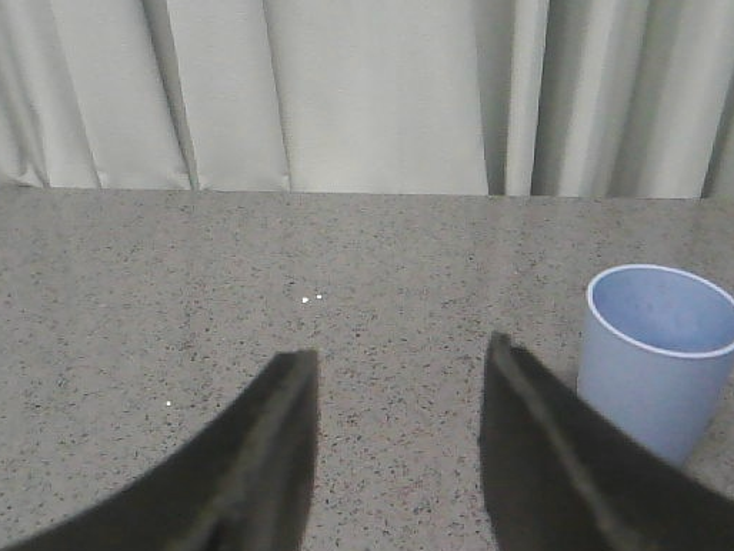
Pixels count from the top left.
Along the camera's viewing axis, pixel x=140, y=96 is 0.62 metres out.
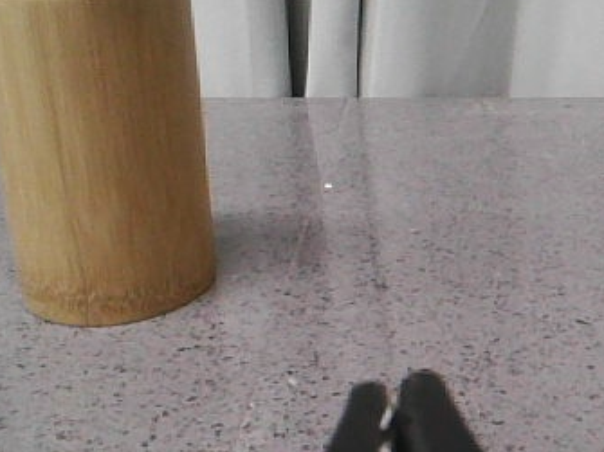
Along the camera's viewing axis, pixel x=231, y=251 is 0.42 metres out.
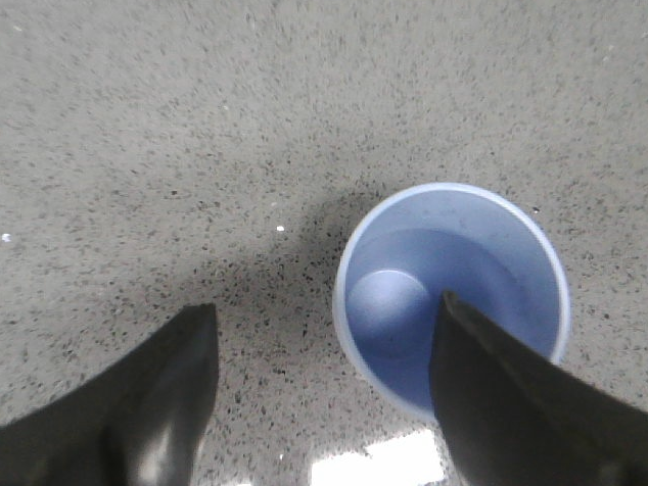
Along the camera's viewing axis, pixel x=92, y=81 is 0.29 metres out.
